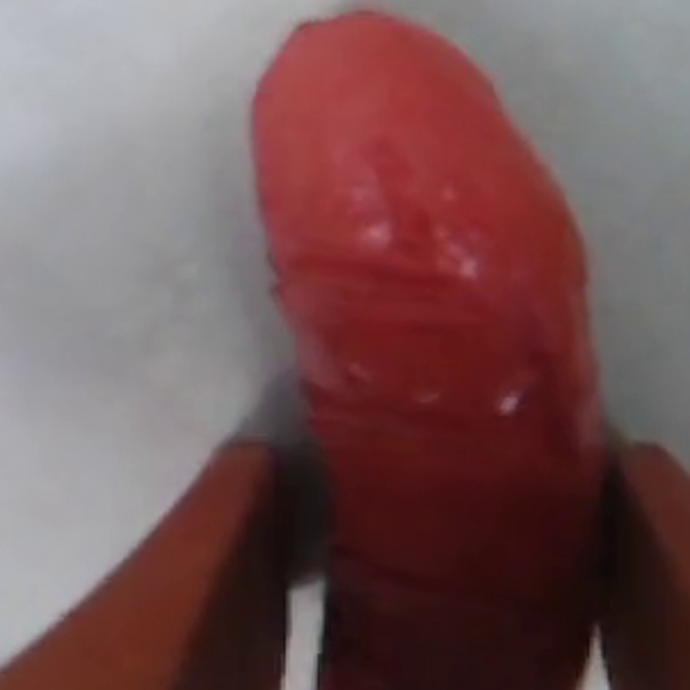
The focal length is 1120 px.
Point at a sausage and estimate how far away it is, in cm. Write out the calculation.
Location: (416, 311)
Edge pixels: (310, 433), (600, 410)
Apparent size = sqrt((600 - 310)^2 + (433 - 410)^2) = 291 px
Real size ≈ 2.6 cm
Distance = focal length * real size / apparent size = 1120 * 2.6 / 291 = 10.0 cm
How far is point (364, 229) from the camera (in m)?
0.090
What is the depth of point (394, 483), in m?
0.098
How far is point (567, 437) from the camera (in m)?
0.097
